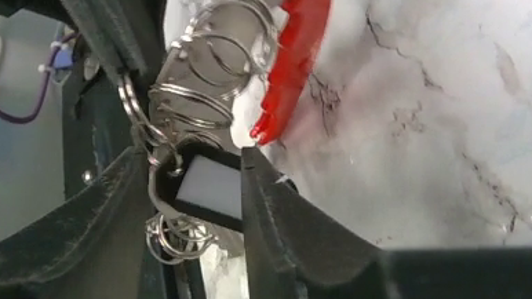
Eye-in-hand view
### how far to the key located at (208, 185) from the fingertips
(Unit: millimeters) Number only.
10

